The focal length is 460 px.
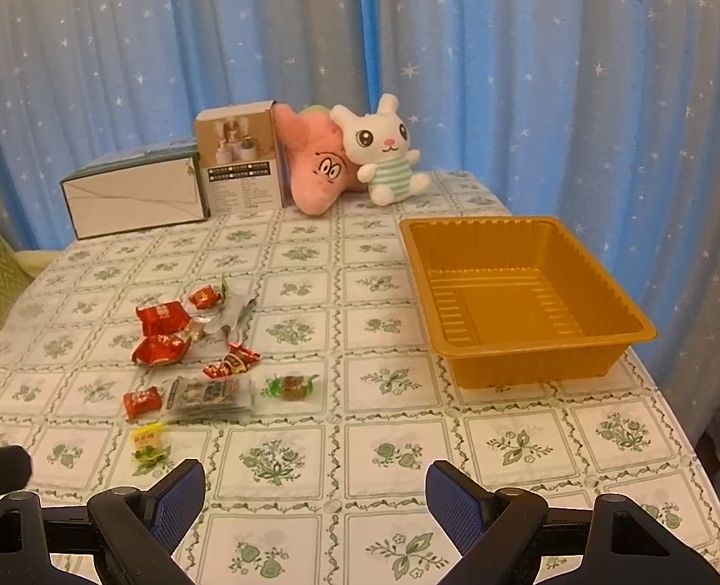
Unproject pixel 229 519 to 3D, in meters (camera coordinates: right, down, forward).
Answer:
(-0.092, 0.162, 0.298)

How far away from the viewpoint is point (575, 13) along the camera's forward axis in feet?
2.495

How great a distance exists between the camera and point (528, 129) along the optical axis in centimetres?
92.4

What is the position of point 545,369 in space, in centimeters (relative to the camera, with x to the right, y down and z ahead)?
(16.5, 6.3, 38.8)

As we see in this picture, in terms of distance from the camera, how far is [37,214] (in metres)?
1.261

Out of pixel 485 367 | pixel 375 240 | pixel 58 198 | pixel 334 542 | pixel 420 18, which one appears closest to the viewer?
pixel 334 542

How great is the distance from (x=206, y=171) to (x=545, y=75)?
702 mm

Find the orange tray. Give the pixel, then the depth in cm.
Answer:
[522, 356], 37.0 cm

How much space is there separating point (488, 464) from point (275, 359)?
9.03 inches

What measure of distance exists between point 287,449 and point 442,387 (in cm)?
14.9

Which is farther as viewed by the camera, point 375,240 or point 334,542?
point 375,240

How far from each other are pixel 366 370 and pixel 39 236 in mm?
1411

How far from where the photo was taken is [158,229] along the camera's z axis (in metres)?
0.769

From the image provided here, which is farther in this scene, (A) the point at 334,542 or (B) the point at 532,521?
(A) the point at 334,542

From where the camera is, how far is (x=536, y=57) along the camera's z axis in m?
0.835

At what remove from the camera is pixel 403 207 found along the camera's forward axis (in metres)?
0.773

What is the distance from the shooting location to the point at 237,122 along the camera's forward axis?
72.1 centimetres

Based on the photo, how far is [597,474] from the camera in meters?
0.313
